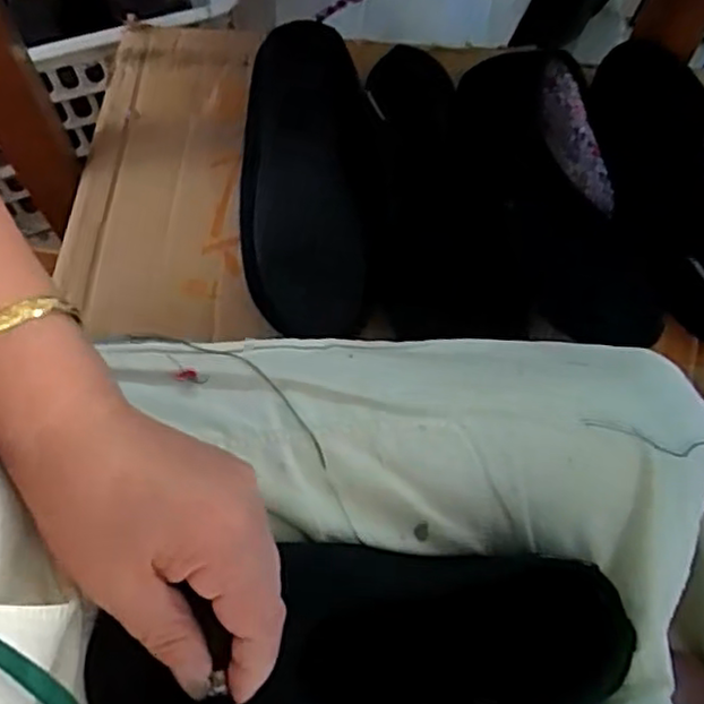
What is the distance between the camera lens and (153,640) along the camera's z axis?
0.965 ft

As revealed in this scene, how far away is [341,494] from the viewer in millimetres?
384

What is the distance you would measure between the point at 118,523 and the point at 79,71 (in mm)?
603

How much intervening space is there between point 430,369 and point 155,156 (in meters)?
0.34

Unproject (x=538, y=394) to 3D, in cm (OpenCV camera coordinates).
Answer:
(9.8, 2.2, 40.4)

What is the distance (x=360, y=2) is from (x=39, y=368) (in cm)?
78.8

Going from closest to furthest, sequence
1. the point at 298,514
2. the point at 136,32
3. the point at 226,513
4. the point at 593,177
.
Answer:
the point at 226,513 → the point at 298,514 → the point at 593,177 → the point at 136,32

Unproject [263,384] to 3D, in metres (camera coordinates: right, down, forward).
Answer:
(-0.047, 0.017, 0.404)

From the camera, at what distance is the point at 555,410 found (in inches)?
15.69

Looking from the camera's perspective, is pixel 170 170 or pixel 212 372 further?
pixel 170 170

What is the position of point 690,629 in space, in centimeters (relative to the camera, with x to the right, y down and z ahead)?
(33.2, 27.2, 75.1)

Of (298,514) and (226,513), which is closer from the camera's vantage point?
(226,513)

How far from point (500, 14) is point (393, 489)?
0.80 meters

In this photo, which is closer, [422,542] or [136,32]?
[422,542]

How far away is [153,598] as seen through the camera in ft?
0.93

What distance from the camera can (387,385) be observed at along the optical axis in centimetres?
40.4

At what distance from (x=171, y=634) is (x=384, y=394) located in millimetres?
162

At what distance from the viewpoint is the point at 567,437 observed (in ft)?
1.28

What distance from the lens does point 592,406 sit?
15.74 inches

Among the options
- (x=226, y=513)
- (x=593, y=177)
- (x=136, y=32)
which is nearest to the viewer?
(x=226, y=513)

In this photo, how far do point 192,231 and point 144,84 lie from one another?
15.2cm

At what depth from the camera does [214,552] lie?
27.1cm

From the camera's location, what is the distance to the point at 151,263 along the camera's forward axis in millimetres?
601
